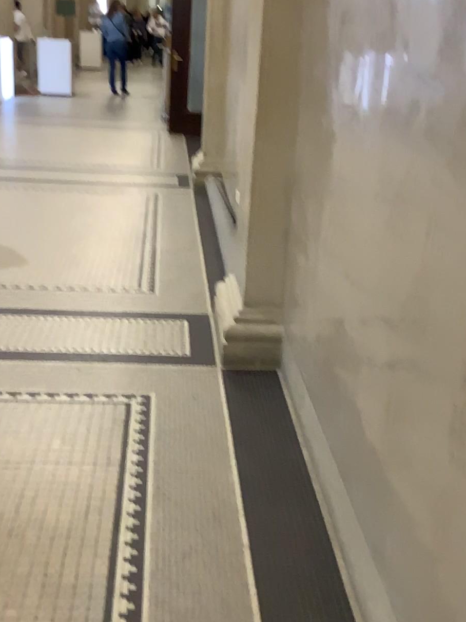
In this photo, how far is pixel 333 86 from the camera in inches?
105

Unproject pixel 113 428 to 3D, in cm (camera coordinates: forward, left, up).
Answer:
(320, 47, -46)

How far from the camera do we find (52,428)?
317 cm

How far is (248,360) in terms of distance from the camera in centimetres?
382

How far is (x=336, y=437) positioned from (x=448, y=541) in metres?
0.94

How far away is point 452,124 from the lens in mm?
1596

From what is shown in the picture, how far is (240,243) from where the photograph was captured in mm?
3765

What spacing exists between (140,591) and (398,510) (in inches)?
32.8

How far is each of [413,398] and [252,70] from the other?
6.87 ft

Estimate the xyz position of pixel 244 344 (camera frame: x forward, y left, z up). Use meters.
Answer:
(3.83, -0.05, -0.16)

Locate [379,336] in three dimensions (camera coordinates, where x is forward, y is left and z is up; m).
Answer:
(2.07, -0.36, -0.06)

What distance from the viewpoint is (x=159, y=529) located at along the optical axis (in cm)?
259

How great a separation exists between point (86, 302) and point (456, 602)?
10.7 feet

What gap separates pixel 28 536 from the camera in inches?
98.0

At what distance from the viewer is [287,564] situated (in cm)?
245

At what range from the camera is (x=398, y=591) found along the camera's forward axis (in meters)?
1.87

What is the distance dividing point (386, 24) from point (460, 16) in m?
0.52

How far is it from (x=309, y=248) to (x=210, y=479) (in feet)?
2.91
